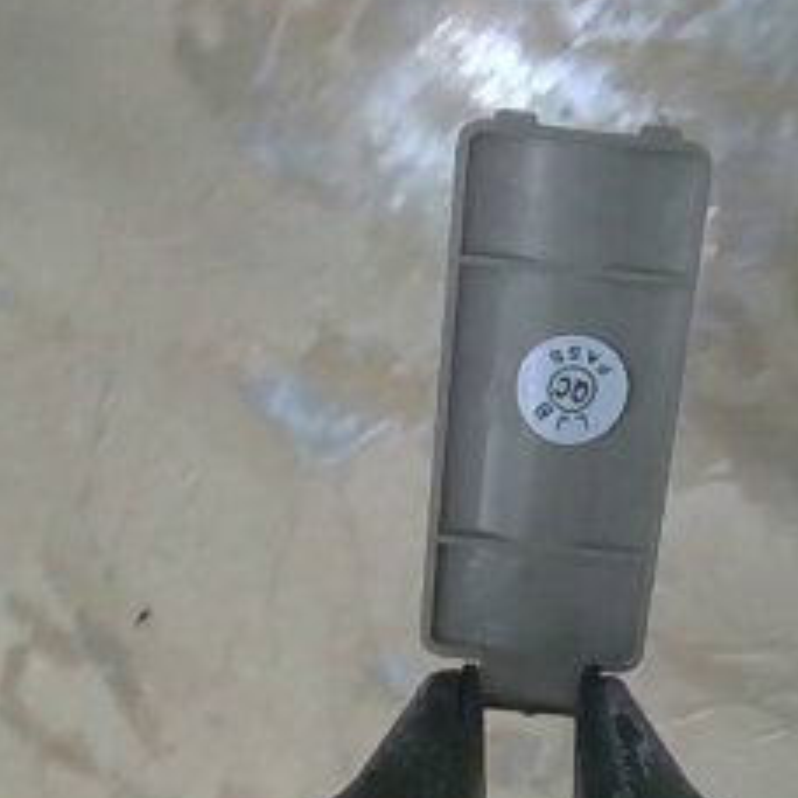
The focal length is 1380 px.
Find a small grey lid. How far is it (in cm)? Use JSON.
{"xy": [575, 243], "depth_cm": 12.7}
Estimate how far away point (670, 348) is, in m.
0.132
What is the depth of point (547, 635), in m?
0.144
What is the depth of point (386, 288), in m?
0.210
